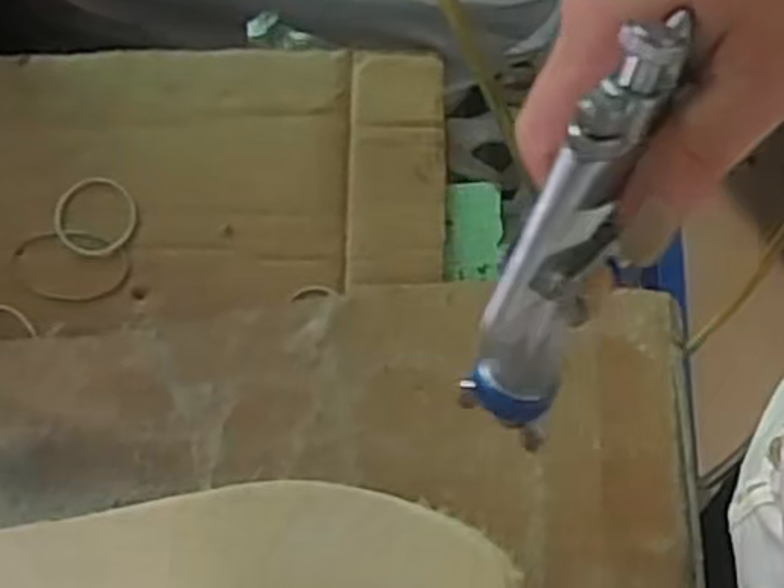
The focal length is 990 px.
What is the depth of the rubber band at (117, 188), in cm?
58.4
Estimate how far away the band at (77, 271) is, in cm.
58.3
